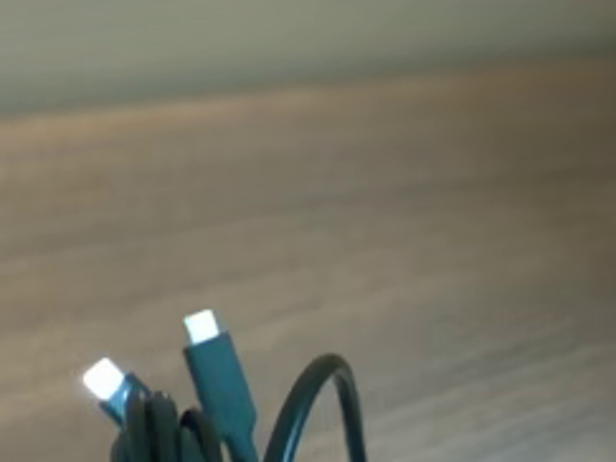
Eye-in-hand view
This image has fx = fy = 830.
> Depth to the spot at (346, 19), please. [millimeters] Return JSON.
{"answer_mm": 556}
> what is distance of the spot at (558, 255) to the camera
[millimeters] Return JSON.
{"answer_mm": 532}
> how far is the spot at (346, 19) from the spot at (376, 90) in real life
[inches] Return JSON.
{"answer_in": 2.3}
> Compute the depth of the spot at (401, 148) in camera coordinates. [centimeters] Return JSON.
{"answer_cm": 55.3}
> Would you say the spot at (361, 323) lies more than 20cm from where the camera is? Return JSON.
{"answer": true}
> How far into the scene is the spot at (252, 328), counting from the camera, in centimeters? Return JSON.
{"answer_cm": 41.4}
